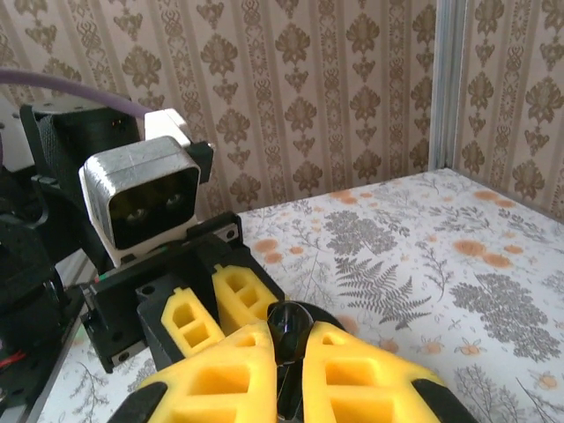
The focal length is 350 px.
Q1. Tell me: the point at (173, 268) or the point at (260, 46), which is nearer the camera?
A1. point at (173, 268)

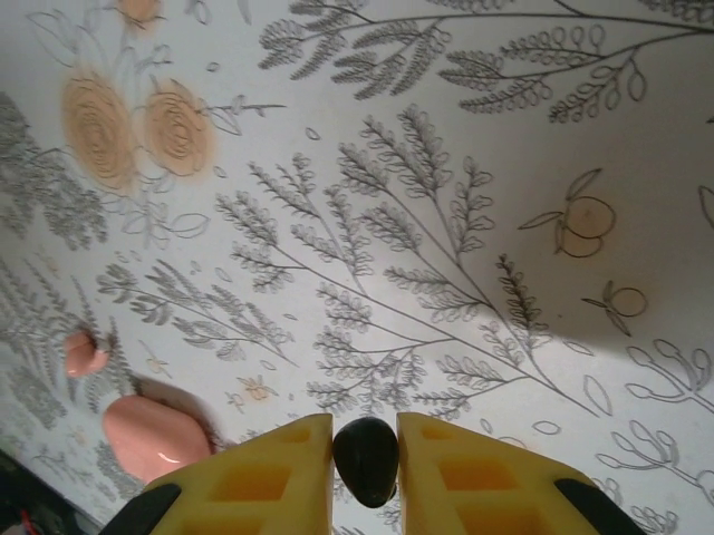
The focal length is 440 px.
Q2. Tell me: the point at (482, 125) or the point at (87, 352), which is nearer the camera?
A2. point at (482, 125)

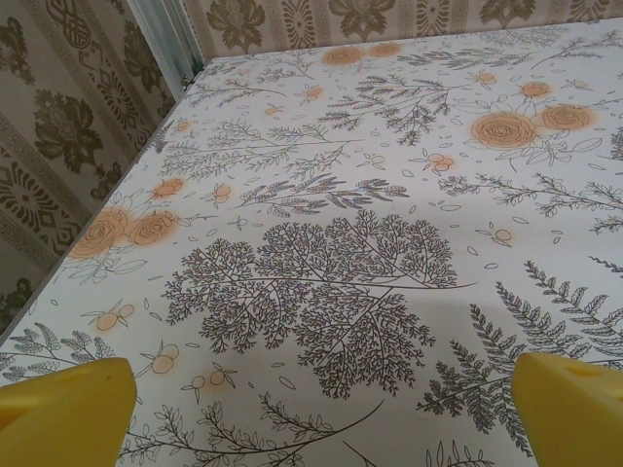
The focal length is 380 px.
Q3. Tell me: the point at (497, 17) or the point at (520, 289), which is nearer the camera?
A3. point at (520, 289)

